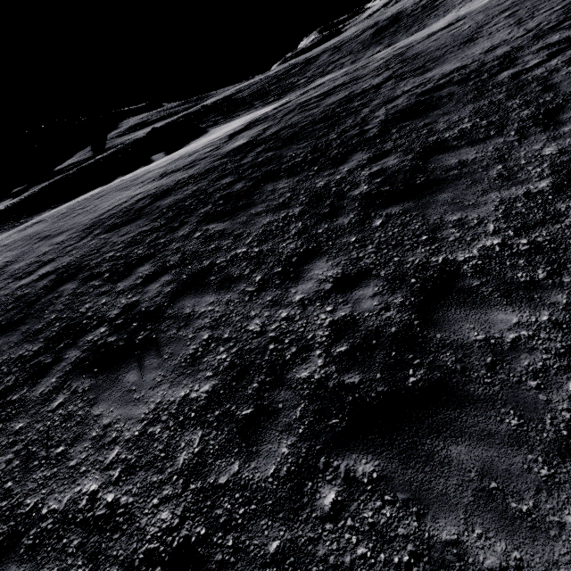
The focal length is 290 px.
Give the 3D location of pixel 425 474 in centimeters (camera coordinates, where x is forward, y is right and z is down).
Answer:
(242, 118, 160)

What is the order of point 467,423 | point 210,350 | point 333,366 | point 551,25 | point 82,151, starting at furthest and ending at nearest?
point 82,151 > point 551,25 > point 210,350 > point 333,366 > point 467,423

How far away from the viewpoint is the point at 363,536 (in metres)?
2.26

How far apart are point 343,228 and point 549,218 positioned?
2.89 meters

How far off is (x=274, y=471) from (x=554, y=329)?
3.17 m

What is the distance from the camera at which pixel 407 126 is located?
7.53 m

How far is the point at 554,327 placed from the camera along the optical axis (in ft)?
9.65

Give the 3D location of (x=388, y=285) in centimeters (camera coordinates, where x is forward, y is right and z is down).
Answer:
(397, 143, 1)

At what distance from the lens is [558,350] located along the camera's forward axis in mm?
2785

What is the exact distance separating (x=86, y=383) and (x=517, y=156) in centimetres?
821

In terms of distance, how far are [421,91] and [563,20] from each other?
4979 millimetres

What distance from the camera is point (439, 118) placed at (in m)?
7.23

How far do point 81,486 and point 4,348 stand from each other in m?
4.40

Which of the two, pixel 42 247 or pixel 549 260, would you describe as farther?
pixel 42 247

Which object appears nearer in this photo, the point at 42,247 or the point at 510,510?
the point at 510,510

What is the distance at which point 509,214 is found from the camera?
167 inches

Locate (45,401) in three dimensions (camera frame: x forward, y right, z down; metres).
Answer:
(4.36, -3.67, 1.76)

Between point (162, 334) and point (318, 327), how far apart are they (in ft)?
8.52

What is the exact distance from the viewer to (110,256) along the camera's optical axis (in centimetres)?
746

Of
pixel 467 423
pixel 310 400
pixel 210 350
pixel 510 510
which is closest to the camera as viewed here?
pixel 510 510

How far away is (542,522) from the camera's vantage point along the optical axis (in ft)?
6.70

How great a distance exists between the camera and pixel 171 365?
411 centimetres

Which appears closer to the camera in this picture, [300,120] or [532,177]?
[532,177]
